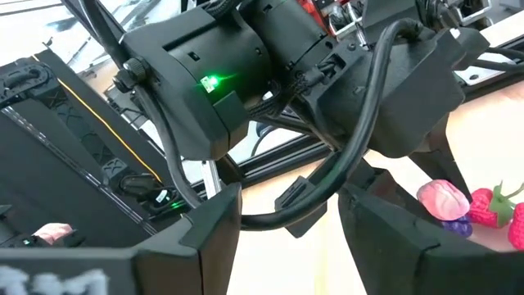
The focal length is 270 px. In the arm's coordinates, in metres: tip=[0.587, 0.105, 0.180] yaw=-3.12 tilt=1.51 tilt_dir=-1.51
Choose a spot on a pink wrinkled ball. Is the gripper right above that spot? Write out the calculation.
Pink wrinkled ball: pixel (443, 200)
Going straight down, the gripper lands: below the image
Gap right in the image ~ 0.067 m
Gap up in the image ~ 0.054 m
Image right, in the arm's axes = (cos(yaw), sin(yaw)) = (cos(-3.12), sin(-3.12)) = (-1.000, -0.022)
Image up, in the arm's axes = (-sin(yaw), cos(yaw)) = (0.022, -1.000)
Move = gap right * image right + gap up * image up = 0.067 * (-1.000, -0.022) + 0.054 * (0.022, -1.000) = (-0.066, -0.055) m
Target = tip + move = (0.587, 0.105) + (-0.066, -0.055) = (0.521, 0.050) m
Length of the move = sqrt((-0.066)**2 + (-0.055)**2) = 0.086 m
Lined up (within 0.02 m)? 0.086 >= 0.02, so no
